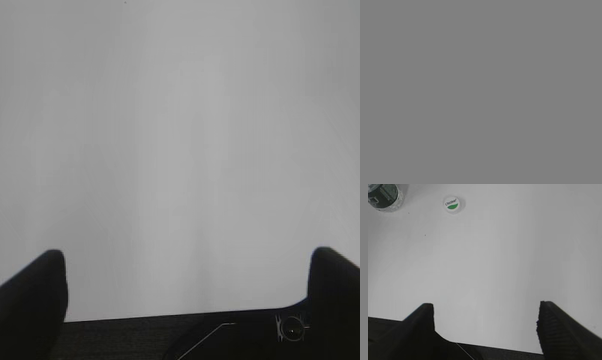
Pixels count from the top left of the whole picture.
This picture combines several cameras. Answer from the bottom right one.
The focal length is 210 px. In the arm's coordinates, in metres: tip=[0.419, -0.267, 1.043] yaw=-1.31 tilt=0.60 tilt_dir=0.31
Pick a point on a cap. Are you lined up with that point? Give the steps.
Cap: pixel (451, 204)
Spot straight below the gripper: (489, 313)
Offset right in the picture ≈ -0.069 m
Offset up in the picture ≈ 0.206 m
Picture right, in the arm's axes = (cos(yaw), sin(yaw)) = (cos(-1.31), sin(-1.31)) = (0.258, -0.966)
Picture up, in the arm's axes = (-sin(yaw), cos(yaw)) = (0.966, 0.258)
Move = offset right × picture right + offset up × picture up = -0.069 × (0.258, -0.966) + 0.206 × (0.966, 0.258) = (0.181, 0.120) m
New position = tip + move = (0.419, -0.267) + (0.181, 0.120) = (0.600, -0.147) m
Distance to move = √(0.181² + 0.120²) = 0.217 m
Lined up (within 0.02 m)? 0.217 ≥ 0.02, so no
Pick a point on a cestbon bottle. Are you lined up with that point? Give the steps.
Cestbon bottle: pixel (377, 193)
Spot straight below the gripper: (489, 313)
Offset right in the picture ≈ -0.180 m
Offset up in the picture ≈ 0.197 m
Picture right, in the arm's axes = (cos(yaw), sin(yaw)) = (cos(-1.31), sin(-1.31)) = (0.258, -0.966)
Picture up, in the arm's axes = (-sin(yaw), cos(yaw)) = (0.966, 0.258)
Move = offset right × picture right + offset up × picture up = -0.180 × (0.258, -0.966) + 0.197 × (0.966, 0.258) = (0.144, 0.225) m
New position = tip + move = (0.419, -0.267) + (0.144, 0.225) = (0.563, -0.042) m
Distance to move = √(0.144² + 0.225²) = 0.267 m
Lined up (within 0.02 m)? 0.267 ≥ 0.02, so no
